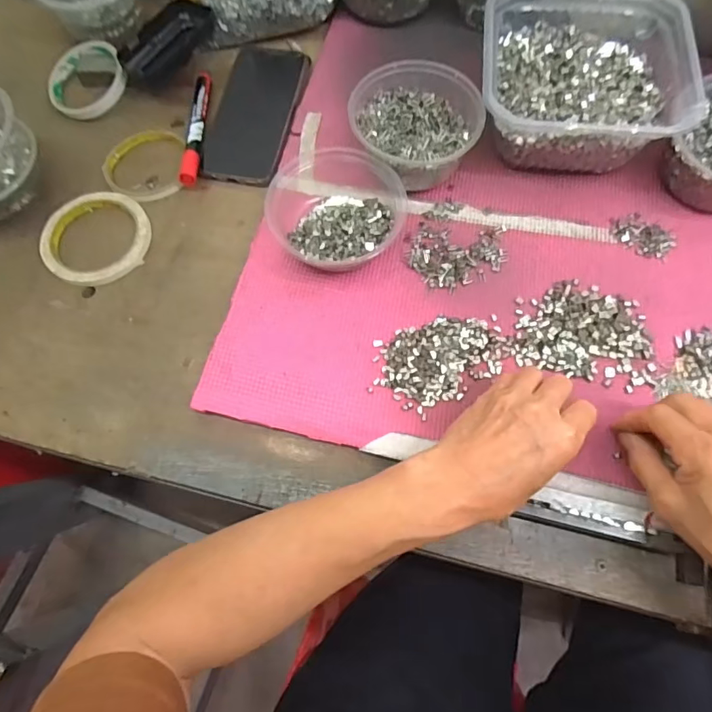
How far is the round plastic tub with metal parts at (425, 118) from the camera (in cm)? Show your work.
Edges: (363, 77), (455, 171)
Actual span ≈ 12.0 cm
Span in the image = √((455 − 363)² + (171 − 77)²) = 132 px
Focal length ≈ 490 px
Depth = focal length × actual span / span in the image = 490 × 12.0 / 132 = 44.5 cm
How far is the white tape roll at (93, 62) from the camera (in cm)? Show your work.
Edges: (87, 41), (86, 120)
Actual span ≈ 8.4 cm
Span in the image = √((87 − 86)² + (120 − 41)²) = 79 px
Depth = focal length × actual span / span in the image = 490 × 8.4 / 79 = 52.1 cm
